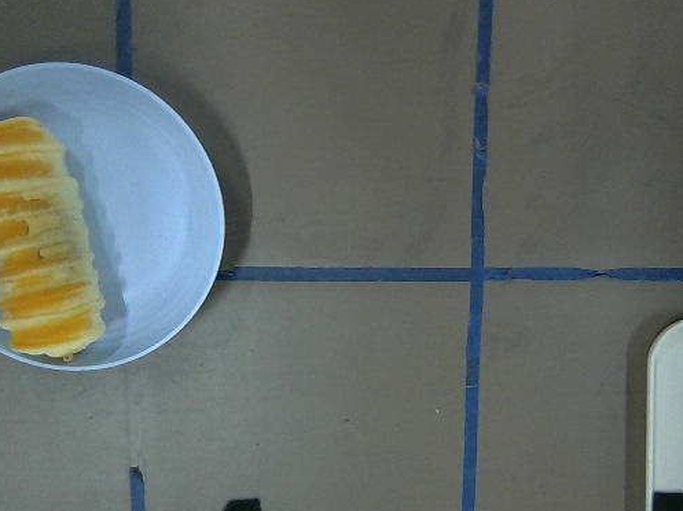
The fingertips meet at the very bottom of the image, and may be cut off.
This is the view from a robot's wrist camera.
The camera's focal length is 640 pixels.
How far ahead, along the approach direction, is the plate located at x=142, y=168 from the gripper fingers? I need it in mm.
287
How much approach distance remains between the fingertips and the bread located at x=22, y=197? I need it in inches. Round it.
10
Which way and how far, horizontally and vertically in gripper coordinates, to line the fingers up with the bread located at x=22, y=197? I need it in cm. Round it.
left 25, then up 8
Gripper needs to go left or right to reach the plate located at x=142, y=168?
left
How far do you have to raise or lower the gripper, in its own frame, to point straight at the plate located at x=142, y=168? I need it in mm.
up 102
